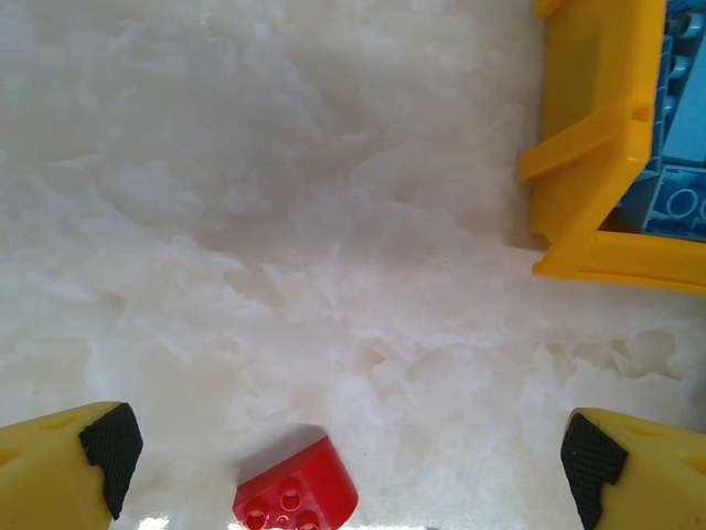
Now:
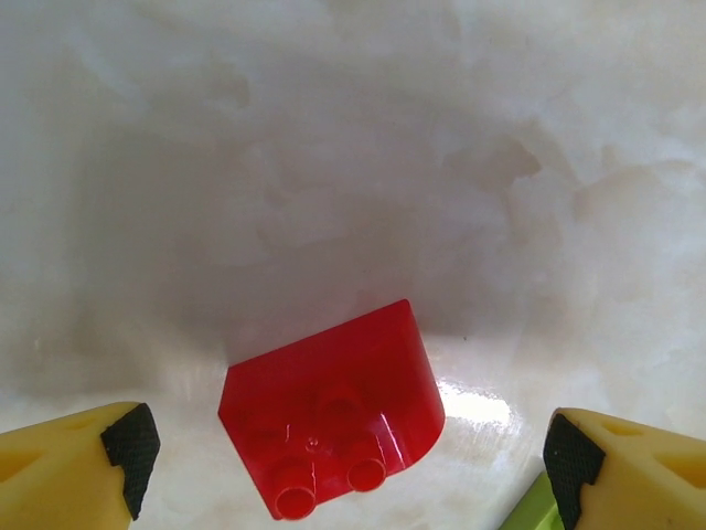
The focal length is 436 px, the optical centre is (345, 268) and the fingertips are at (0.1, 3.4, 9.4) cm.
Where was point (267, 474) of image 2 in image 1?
out of view
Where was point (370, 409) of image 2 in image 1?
[310, 496]
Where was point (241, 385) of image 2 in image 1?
[243, 493]
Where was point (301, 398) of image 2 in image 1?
[273, 494]
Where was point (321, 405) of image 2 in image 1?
[283, 496]
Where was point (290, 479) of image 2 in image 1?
out of view
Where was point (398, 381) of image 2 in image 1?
[323, 480]
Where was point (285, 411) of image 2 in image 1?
[266, 500]
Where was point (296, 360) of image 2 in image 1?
[271, 475]
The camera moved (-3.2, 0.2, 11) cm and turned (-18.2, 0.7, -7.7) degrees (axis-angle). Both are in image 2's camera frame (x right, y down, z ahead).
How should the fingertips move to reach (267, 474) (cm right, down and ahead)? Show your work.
Same point in image 1: out of view, so can't triangulate
Estimated depth: about 9.0 cm
Right of the camera = (x - centre x) * depth / focal length = (267 - 345) * 9.0 / 436 = -1.6 cm
Down from the camera = (y - centre y) * depth / focal length = (474 - 268) * 9.0 / 436 = 4.3 cm
From the fingertips = (right, down, depth) - fingertips = (-1.6, 4.3, 9.0) - (0.1, 3.4, 9.4) = (-1.7, 0.9, -0.4) cm
Is that point where the fingertips would close? yes
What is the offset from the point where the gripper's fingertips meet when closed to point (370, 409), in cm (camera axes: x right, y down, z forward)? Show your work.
Same point in image 1: (310, 496)
Lens distortion: small
Corrected for the turn = (310, 496) rotated by (18.2, -0.7, 7.7) degrees = (290, 335)
Disparity in x = 290 - 370 = -80 px
Pixels from centre = 290 - 345 = -55 px
Depth = (focal length * move right - pixels from centre * move ahead) / disparity = (436 * (-3.2) - (-55) * 11) / (-80) = (-1395.2 - (-605)) / (-80) = -790.2 / (-80) = 9.9 cm
Right of the camera = (x - centre x) * depth / focal length = (370 - 345) * 9.9 / 436 = 0.6 cm
Down from the camera = (y - centre y) * depth / focal length = (409 - 268) * 9.9 / 436 = 3.2 cm
From the fingertips = (right, down, depth) - fingertips = (0.6, 3.2, 9.9) - (0.1, 3.4, 9.4) = (0.5, -0.2, 0.5) cm
Is that point where the fingertips would close? maybe
